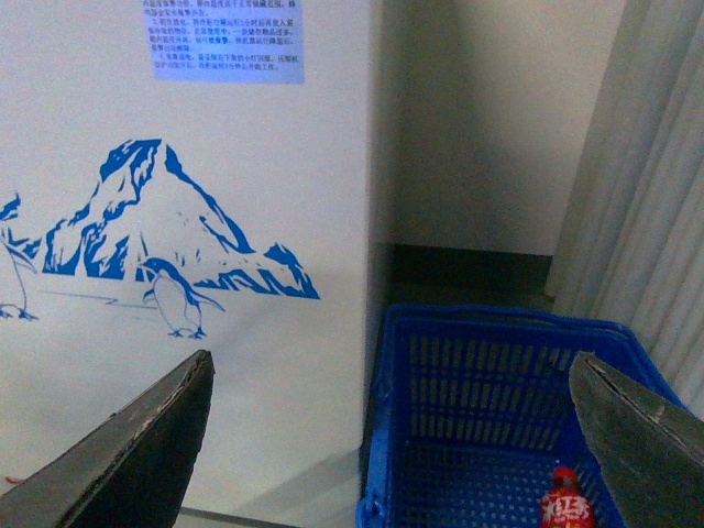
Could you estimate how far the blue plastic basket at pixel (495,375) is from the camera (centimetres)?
Around 62.7cm.
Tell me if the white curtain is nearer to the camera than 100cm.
Yes.
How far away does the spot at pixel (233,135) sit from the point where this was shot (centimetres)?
Around 28.4cm.
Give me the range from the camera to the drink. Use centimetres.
Around 57.5cm.
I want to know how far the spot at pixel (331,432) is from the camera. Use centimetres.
Around 41.4cm.
